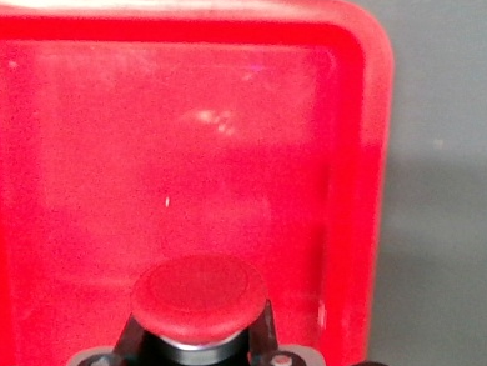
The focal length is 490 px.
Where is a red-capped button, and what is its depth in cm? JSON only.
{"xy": [196, 300], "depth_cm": 13.7}
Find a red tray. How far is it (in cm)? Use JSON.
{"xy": [115, 135], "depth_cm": 31.0}
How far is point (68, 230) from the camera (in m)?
0.327
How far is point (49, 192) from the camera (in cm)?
32.2
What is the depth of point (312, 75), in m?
0.294
